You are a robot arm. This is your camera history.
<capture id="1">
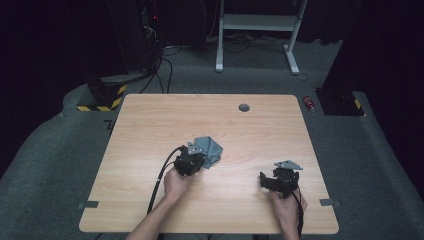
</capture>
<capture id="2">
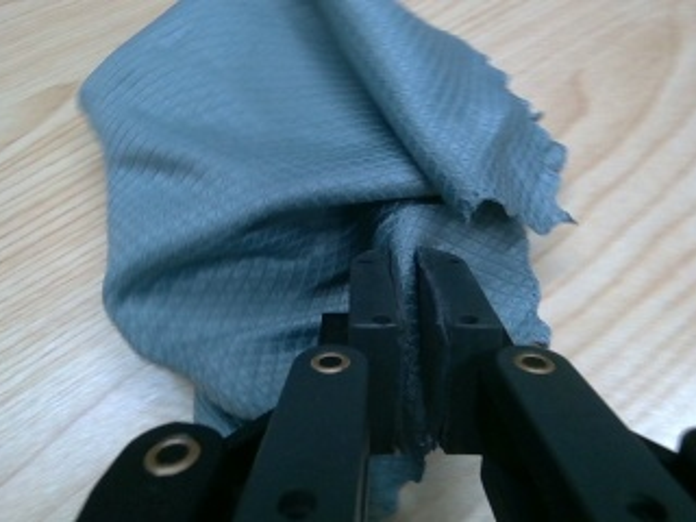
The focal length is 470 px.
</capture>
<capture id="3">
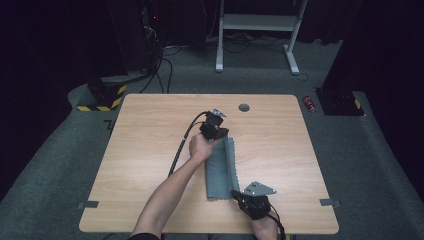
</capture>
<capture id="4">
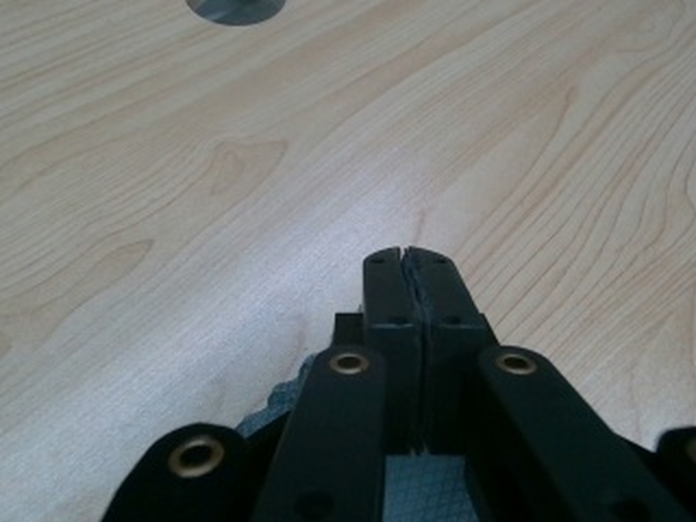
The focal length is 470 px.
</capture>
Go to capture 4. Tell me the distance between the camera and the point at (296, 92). Roughly 212 millimeters.
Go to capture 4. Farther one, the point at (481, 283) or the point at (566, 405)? The point at (481, 283).
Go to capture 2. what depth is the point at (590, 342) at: Roughly 113 millimeters.
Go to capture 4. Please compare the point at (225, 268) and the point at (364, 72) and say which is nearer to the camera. The point at (225, 268).
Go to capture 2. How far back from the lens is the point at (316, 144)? Roughly 112 millimeters.
